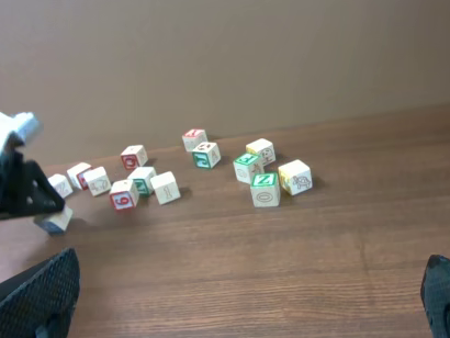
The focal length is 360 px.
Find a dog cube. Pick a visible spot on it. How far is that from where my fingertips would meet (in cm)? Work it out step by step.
Where the fingertips would meet: pixel (250, 272), depth ≈ 9.5 cm
Dog cube: pixel (294, 171), depth ≈ 43.9 cm
Forward = object depth - fingertip depth = 43.9 - 9.5 = 34.4 cm
Right of the fingertips ≈ 5.4 cm
Down from the fingertips ≈ 0.2 cm
Distance = √(forward² + right² + down²) = √(34.4² + 5.4² + 0.2²) = 34.8 cm
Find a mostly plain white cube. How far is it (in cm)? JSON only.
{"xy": [94, 176], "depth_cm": 53.2}
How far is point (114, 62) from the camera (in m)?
0.593
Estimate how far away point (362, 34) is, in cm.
55.6
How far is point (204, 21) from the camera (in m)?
0.558
